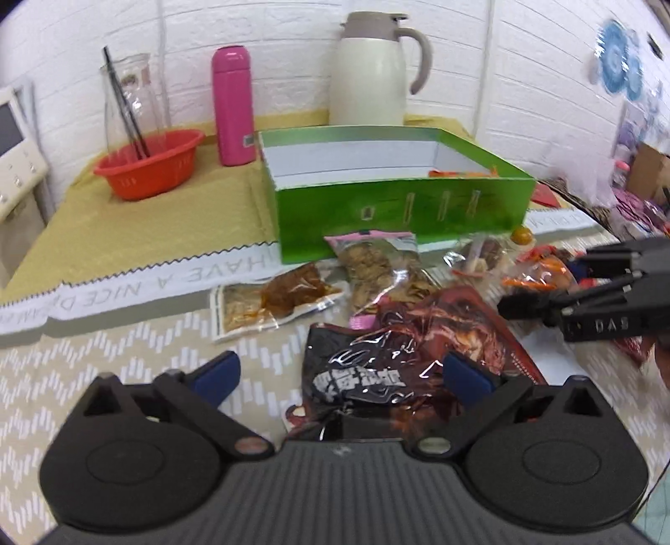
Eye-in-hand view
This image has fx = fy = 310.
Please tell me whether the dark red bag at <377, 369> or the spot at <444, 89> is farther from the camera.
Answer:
the spot at <444, 89>
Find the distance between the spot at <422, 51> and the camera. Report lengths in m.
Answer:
around 0.376 m
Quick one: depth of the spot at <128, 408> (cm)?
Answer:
around 6.3 cm
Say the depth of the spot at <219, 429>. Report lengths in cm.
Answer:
around 6.3 cm
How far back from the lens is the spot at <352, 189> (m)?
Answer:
around 0.235 m
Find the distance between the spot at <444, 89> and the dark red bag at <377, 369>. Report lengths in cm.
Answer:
around 66.0 cm
